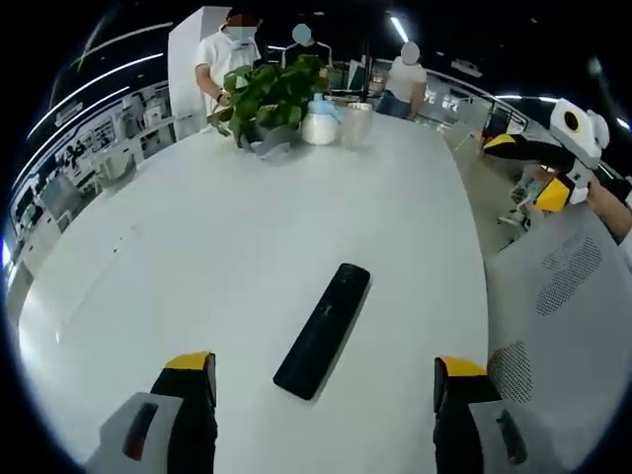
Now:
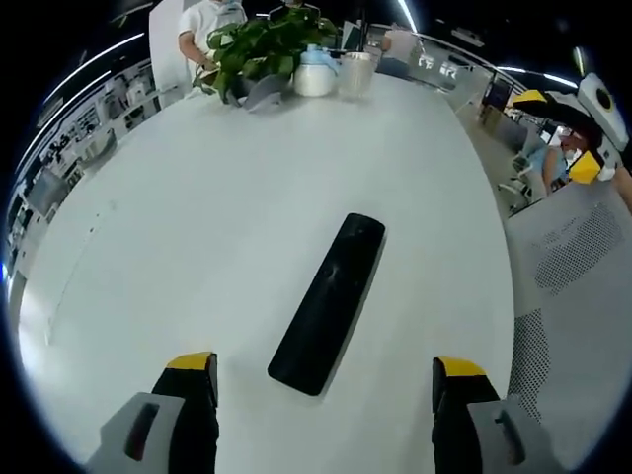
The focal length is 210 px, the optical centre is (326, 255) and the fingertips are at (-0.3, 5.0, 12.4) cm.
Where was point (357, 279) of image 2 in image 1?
[346, 315]
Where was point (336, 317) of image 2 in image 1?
[328, 342]
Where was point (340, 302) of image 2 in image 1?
[331, 331]
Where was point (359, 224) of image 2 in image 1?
[350, 272]
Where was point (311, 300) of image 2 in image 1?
[309, 328]
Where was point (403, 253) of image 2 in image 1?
[386, 294]
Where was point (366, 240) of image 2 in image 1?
[354, 285]
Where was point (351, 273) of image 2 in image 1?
[340, 311]
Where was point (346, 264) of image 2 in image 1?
[336, 304]
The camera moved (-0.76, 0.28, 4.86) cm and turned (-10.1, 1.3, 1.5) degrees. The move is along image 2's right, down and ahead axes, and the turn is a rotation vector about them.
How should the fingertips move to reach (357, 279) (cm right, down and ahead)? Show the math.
Same point in image 1: (346, 315)
Lens distortion: small
Without the rotation = (346, 315) rotated by (10.1, -1.3, -1.5) degrees = (342, 276)
Disparity in x = 342 - 357 = -15 px
Pixels from centre = 342 - 326 = 16 px
Depth = (focal length × move right - pixels from centre × move ahead) / disparity = (210 × (-0.76) - 16 × 4.86) / (-15) = (-159.6 - 77.76) / (-15) = -237.36 / (-15) = 15.8 cm
Right of the camera = (x - centre x) × depth / focal length = (357 - 326) × 15.8 / 210 = 2.3 cm
Down from the camera = (y - centre y) × depth / focal length = (279 - 255) × 15.8 / 210 = 1.8 cm
Offset = (right, down, depth) - fingertips = (2.3, 1.8, 15.8) - (-0.3, 5.0, 12.4) = (2.6, -3.2, 3.4) cm
Between the fingers? no
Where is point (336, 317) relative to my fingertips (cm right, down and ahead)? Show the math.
Same point in image 1: (328, 342)
Lens distortion: too large to triangulate
Depth by eye ≈ 13.9 cm
Right of the camera ≈ 0.7 cm
Down from the camera ≈ 4.3 cm
Offset = (right, down, depth) - fingertips = (0.7, 4.3, 13.9) - (-0.3, 5.0, 12.4) = (1.0, -0.7, 1.5) cm
Between the fingers? maybe
